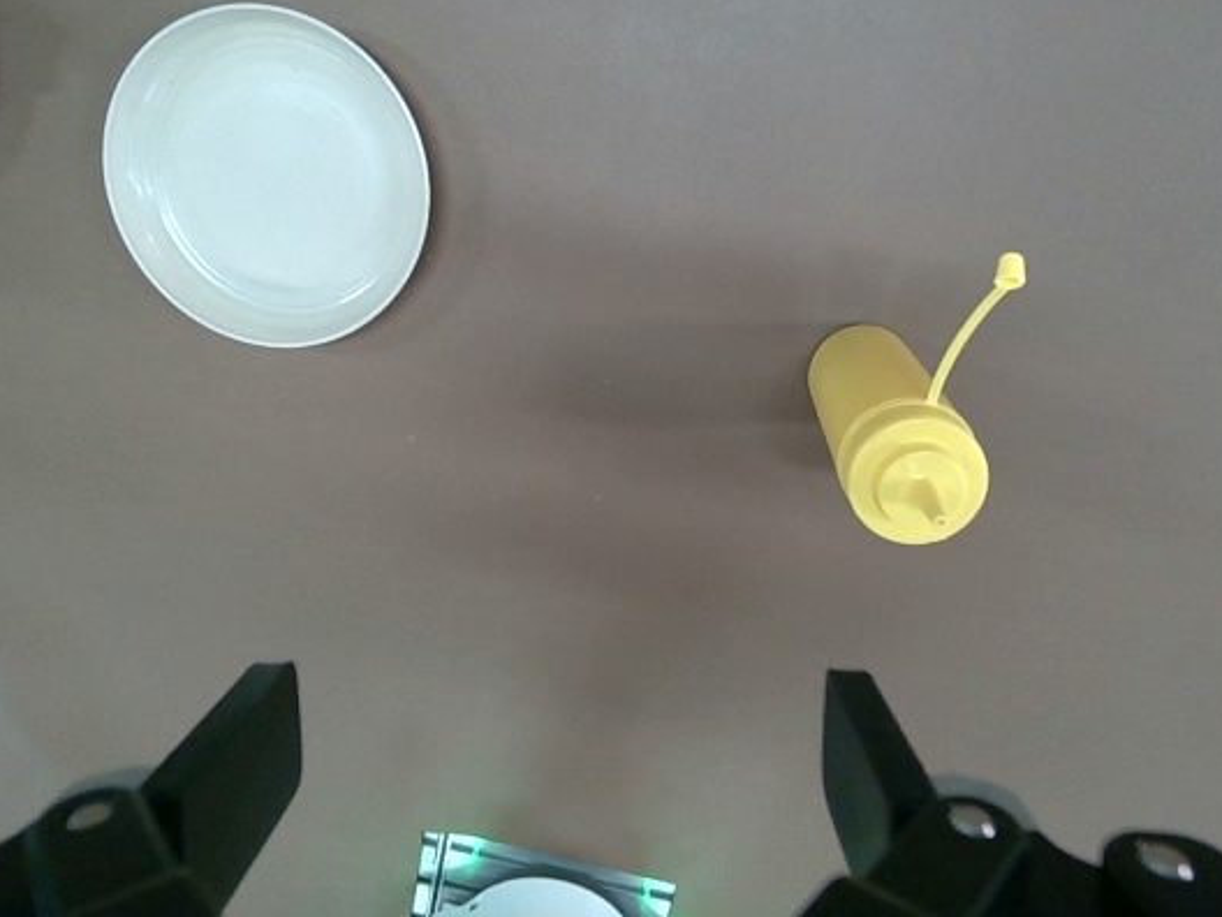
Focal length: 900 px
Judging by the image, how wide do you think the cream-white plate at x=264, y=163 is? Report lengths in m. 0.201
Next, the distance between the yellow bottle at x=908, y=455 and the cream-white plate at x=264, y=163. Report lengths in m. 0.408
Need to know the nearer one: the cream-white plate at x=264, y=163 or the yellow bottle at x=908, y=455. yellow bottle
